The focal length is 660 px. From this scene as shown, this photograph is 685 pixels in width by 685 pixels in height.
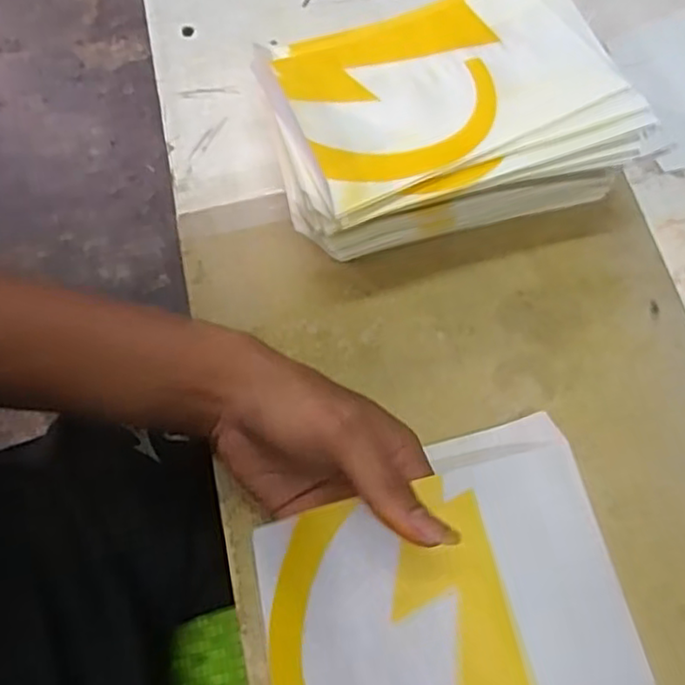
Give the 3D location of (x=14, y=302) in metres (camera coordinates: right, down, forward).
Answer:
(-0.161, -0.021, 0.341)

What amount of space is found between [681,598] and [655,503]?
0.152ft

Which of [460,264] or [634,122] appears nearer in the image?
[634,122]

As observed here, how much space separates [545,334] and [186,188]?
24.5 centimetres

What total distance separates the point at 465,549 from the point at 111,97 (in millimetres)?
1293

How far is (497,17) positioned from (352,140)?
12.4cm

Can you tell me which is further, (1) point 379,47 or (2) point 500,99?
(1) point 379,47

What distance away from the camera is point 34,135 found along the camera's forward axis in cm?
132.7

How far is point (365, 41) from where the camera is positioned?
384 millimetres

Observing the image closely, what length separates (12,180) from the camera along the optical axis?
132.3 cm

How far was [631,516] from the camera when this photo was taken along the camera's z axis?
0.34 meters

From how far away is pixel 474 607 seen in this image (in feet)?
0.97

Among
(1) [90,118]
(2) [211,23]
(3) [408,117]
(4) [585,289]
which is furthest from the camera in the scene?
(1) [90,118]

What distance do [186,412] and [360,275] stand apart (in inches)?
5.26

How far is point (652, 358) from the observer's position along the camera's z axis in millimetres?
366

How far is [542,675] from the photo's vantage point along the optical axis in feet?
0.95

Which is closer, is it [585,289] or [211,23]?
[585,289]

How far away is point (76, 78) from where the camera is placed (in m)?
1.35

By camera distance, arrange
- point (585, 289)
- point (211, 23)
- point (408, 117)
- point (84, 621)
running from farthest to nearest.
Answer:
point (211, 23) → point (84, 621) → point (585, 289) → point (408, 117)

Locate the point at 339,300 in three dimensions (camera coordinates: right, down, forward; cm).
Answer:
(-0.1, -2.6, 39.4)

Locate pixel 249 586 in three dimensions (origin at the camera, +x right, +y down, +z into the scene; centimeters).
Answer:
(-4.6, 12.2, 34.8)

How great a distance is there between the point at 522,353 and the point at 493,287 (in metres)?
0.04

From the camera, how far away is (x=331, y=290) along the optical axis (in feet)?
1.30
